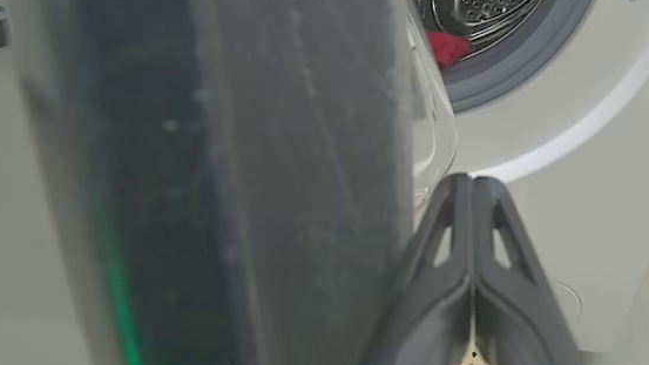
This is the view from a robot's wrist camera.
Prompt: camera to the point at 631,69 distance pls
I need it in cm.
Response: 42.6 cm

Prompt: Which object, the point at 6,308 or the point at 559,274, has more distance to the camera?
Response: The point at 6,308

Prompt: which one closer to camera, the point at 6,345 or the point at 543,74?
Response: The point at 543,74

Prompt: distance from camera to the point at 569,59 in cm?
Response: 43.9 cm

